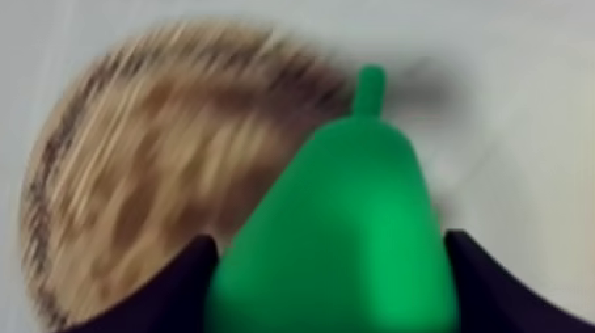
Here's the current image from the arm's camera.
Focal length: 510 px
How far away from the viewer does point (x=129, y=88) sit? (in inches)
That's 14.3 inches.
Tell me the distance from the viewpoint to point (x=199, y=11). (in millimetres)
Maybe 364 millimetres.
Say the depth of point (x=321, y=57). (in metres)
Its depth is about 0.339 metres.
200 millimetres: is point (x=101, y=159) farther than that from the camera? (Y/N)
Y
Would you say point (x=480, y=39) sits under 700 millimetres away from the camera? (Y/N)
Y
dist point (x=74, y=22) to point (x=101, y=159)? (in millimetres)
It comes to 117 millimetres.
